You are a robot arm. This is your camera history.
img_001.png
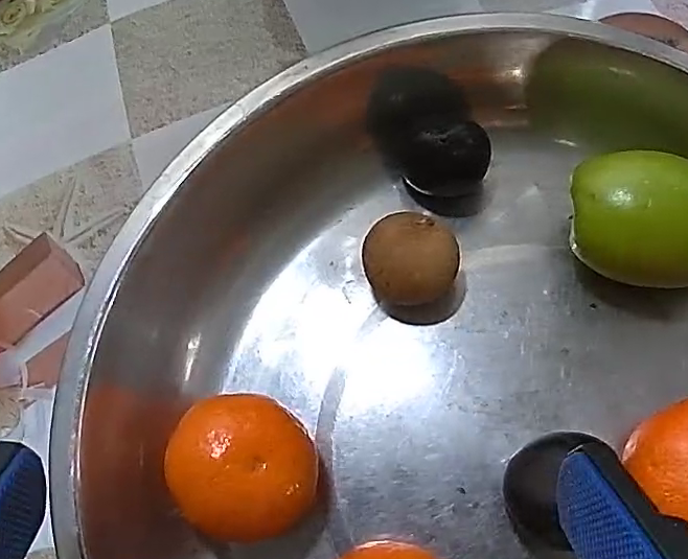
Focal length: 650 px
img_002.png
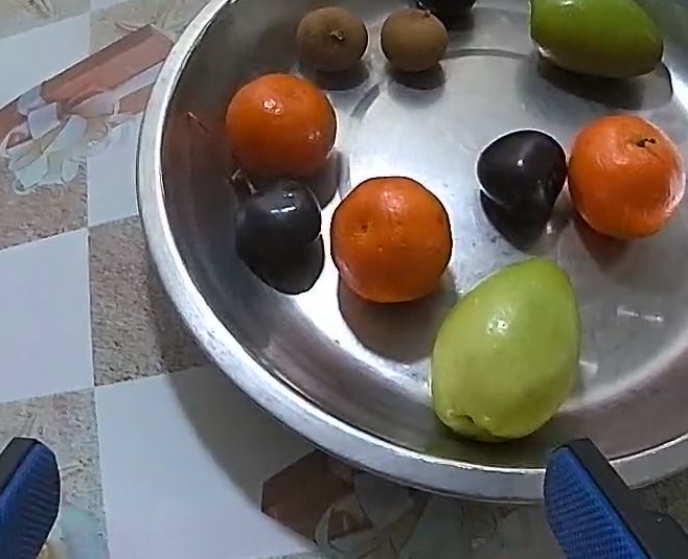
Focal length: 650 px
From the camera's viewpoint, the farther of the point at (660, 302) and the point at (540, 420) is the point at (660, 302).
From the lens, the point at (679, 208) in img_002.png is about 8.0 inches away.
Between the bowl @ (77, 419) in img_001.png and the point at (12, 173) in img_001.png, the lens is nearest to the bowl @ (77, 419) in img_001.png.
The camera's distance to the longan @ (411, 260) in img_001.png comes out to 6.3 inches.
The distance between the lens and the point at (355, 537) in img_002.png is 6.6 inches.
